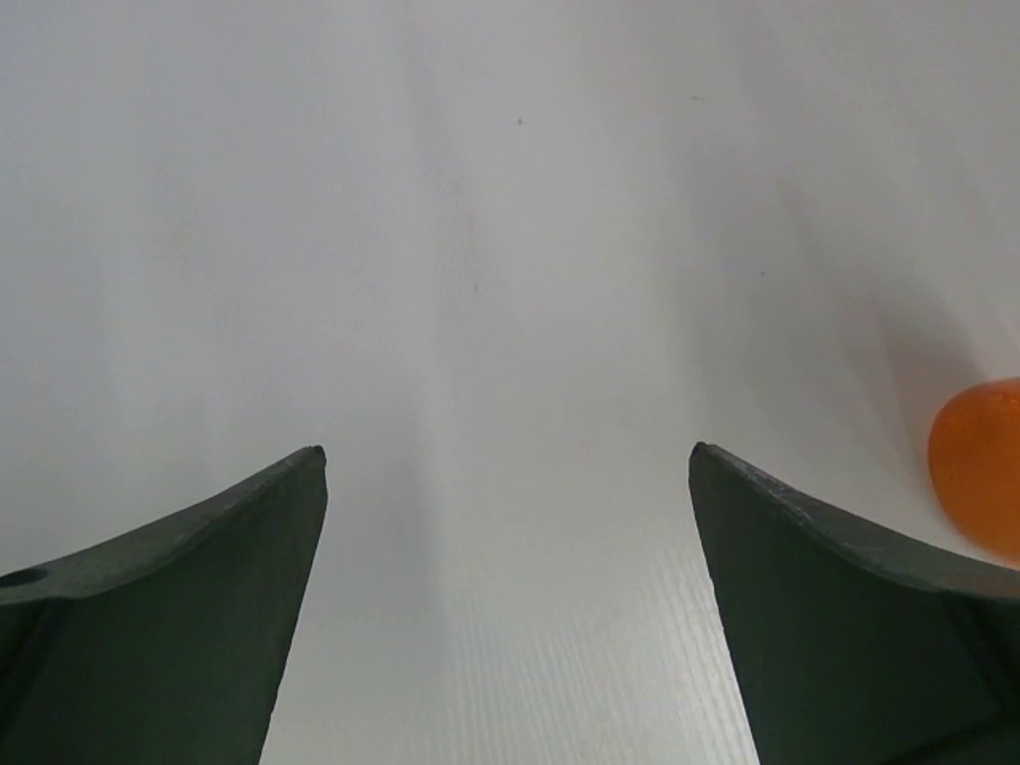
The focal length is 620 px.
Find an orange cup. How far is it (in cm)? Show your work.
Pixel: (980, 466)
Edges: (973, 386), (973, 544)
Span in pixels = 544 - 386 = 158 px
Physical span: about 7.5 cm
Distance = focal length * physical span / span in pixels = 620 * 7.5 / 158 = 29.4 cm
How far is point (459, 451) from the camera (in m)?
0.266
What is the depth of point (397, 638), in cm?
23.9
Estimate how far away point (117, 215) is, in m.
0.281
